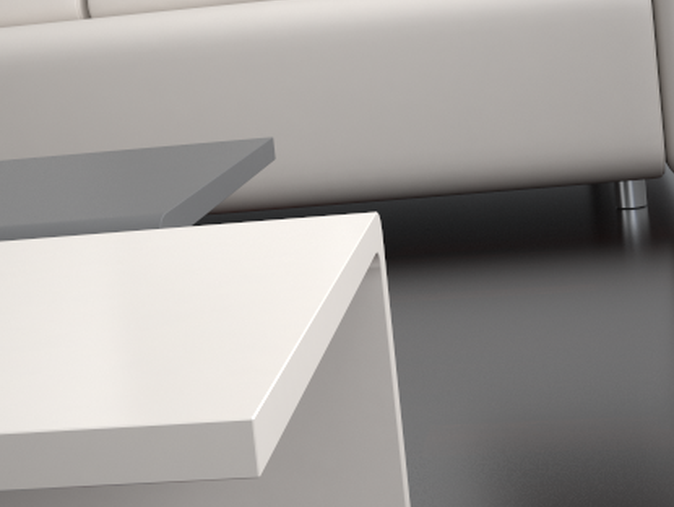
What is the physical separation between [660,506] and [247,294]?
26.8 inches

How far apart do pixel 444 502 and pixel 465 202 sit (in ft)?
4.47

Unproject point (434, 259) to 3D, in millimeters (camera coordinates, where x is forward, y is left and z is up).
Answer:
(2054, -139, -6)

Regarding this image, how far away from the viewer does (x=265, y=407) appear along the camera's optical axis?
39 cm

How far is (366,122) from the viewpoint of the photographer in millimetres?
2197

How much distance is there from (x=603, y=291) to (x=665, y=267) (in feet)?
0.45

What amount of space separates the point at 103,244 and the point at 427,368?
0.92 m

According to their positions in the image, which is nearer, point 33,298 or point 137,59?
point 33,298

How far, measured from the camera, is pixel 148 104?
224 cm

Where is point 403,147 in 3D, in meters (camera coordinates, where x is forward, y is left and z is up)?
(2.20, -0.10, 0.16)

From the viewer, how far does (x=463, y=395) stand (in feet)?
4.67

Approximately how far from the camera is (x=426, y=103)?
7.15 ft

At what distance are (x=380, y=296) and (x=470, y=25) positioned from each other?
1.55 m

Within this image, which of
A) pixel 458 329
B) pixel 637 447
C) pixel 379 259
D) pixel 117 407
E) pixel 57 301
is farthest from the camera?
pixel 458 329

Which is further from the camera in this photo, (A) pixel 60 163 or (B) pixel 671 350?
(B) pixel 671 350

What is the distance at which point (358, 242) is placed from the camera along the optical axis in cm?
58

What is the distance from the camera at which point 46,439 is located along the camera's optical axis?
0.38 metres

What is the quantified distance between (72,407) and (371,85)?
1818 mm

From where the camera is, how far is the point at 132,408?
0.39m

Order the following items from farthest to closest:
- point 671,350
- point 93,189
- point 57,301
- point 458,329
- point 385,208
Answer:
point 385,208
point 458,329
point 671,350
point 93,189
point 57,301

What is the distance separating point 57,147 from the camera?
2.27 m

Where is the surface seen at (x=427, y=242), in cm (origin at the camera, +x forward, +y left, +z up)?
(217, -14, 2)

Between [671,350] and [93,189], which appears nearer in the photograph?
[93,189]
